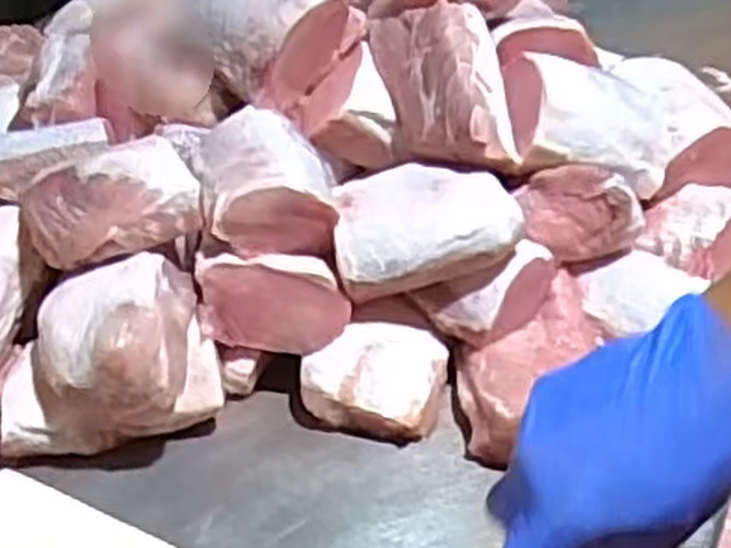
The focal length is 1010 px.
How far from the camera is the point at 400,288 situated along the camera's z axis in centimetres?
83.7

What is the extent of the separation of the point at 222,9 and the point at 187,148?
0.431ft

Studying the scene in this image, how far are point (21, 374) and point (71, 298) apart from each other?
3.40 inches

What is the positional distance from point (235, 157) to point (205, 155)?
42 mm

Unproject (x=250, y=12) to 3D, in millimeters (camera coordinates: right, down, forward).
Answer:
(-103, -235, 904)

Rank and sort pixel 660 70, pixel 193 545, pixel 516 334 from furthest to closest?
pixel 660 70 > pixel 516 334 > pixel 193 545

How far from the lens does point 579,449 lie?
16.35 inches

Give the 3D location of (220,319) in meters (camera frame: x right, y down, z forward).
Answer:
(-0.121, 0.038, 0.839)

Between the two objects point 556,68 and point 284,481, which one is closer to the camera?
point 284,481

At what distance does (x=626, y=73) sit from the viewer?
0.975 m

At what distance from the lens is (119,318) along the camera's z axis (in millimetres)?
769

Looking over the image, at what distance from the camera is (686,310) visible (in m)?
0.416

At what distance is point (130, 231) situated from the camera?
0.816 m

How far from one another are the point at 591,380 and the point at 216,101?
57.5cm

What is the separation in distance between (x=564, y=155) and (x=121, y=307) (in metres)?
0.386

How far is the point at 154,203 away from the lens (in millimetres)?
815

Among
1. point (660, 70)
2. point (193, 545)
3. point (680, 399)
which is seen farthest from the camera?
point (660, 70)

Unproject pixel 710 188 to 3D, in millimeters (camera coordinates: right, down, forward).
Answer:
(316, -78, 941)

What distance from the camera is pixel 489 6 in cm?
90.3

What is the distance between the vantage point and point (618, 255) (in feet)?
2.936

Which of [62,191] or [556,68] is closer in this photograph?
[62,191]

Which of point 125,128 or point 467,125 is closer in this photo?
point 467,125

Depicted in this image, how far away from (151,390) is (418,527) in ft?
0.743
